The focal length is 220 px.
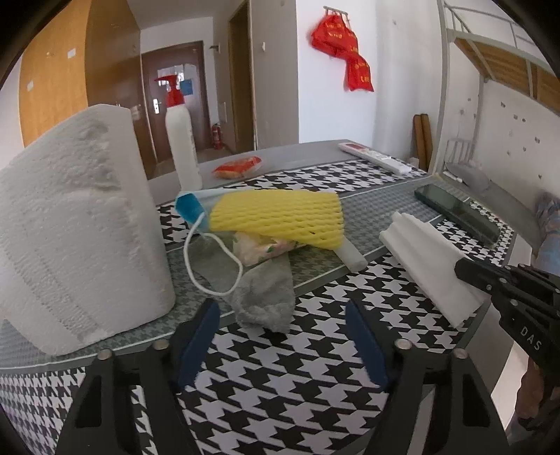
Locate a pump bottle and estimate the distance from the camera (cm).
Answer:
(182, 147), 26.6 cm

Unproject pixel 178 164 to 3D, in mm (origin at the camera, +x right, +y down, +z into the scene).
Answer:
(-154, -118, 280)

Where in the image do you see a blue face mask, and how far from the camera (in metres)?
[190,207], 0.154 metres

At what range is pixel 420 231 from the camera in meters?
0.17

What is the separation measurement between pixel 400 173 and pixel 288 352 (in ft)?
1.26

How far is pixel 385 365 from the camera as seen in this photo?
0.06 meters

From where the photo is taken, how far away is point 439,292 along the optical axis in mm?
143

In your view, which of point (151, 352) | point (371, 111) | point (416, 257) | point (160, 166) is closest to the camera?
point (151, 352)

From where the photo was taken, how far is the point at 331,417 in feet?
0.32

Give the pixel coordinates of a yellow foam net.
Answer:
(280,217)

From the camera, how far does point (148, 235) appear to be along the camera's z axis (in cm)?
13.6

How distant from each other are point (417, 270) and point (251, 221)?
0.15 m

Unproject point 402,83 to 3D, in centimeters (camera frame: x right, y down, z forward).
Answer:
(107.1, -142.3, 128.8)

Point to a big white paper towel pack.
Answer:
(80, 224)

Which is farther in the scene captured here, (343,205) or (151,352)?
(343,205)

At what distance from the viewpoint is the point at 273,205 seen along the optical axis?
0.18 m

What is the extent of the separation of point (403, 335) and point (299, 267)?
0.11 m

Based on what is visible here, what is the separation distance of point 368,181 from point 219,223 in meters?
0.28

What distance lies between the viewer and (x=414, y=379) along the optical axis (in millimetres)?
51

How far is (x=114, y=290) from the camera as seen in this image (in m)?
0.11

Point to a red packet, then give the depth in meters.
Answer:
(238, 166), 0.347 meters

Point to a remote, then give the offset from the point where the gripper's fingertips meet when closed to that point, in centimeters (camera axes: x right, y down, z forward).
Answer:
(374,158), offset (19.7, -21.6, 27.0)

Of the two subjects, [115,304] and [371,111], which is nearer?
[115,304]
